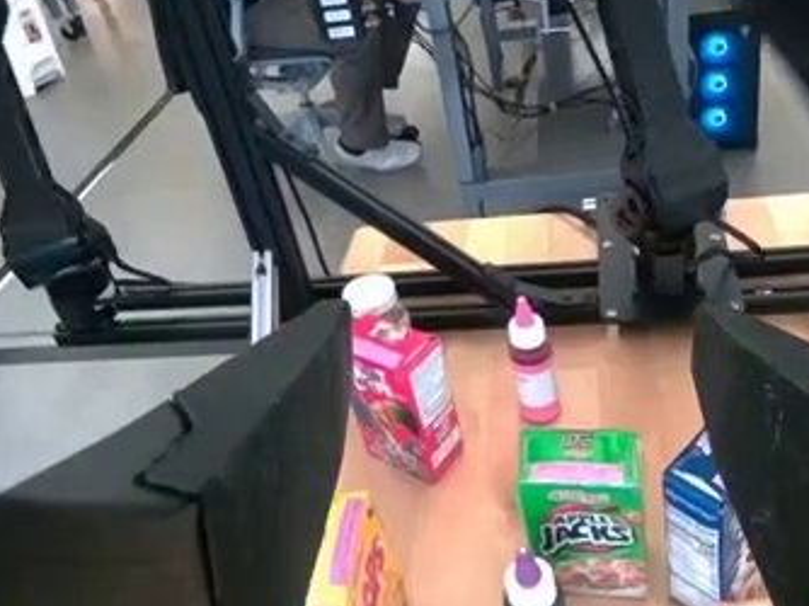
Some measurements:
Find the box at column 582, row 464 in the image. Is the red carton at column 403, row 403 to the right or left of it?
left
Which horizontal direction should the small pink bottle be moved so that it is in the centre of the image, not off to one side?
left
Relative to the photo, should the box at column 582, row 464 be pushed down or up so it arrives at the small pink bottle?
up
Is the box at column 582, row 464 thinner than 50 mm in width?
nope
